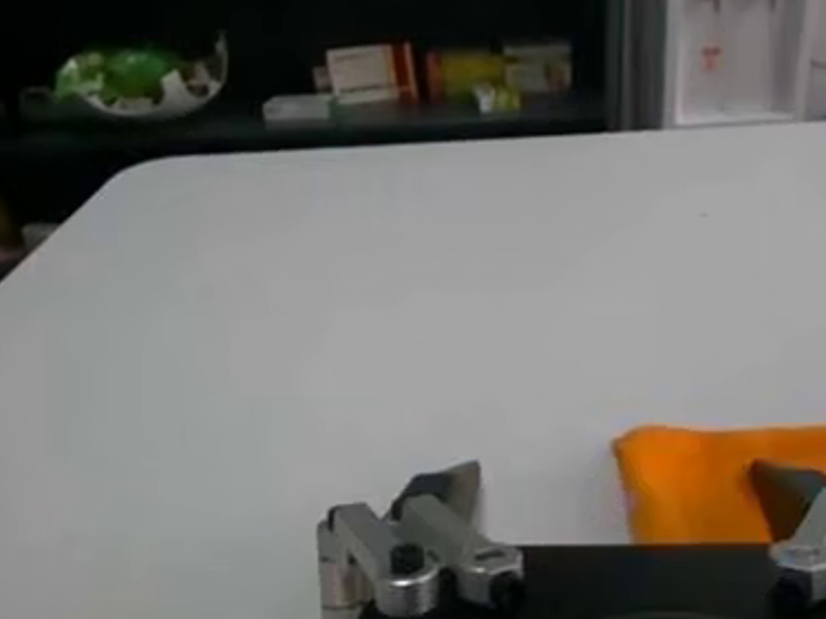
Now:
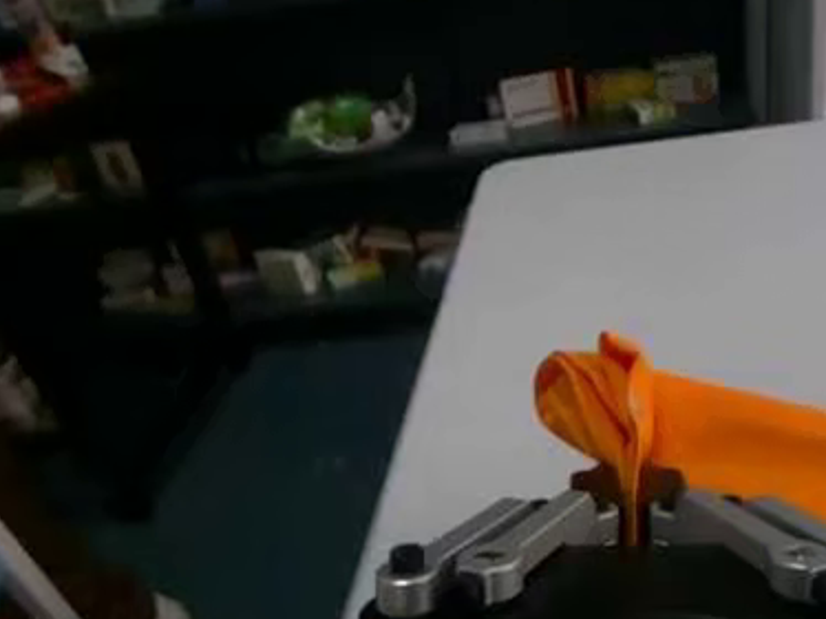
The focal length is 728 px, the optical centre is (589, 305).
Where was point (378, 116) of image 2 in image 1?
[171, 77]
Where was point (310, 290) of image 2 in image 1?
hidden
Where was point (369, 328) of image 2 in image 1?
hidden
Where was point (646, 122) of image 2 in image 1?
[487, 111]
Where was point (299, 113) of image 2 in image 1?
[70, 65]
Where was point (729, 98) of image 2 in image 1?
[586, 92]
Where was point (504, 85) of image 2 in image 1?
[332, 55]
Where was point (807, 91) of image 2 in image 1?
[659, 93]
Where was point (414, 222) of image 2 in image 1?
hidden
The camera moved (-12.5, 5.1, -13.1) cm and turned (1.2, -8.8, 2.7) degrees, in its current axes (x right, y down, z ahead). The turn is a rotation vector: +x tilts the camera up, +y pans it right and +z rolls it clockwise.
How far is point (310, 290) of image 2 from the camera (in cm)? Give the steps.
In image 1: hidden, so can't triangulate
Depth by eye ≈ 192.9 cm
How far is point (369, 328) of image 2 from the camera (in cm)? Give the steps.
In image 1: hidden, so can't triangulate
Depth by eye ≈ 207.1 cm
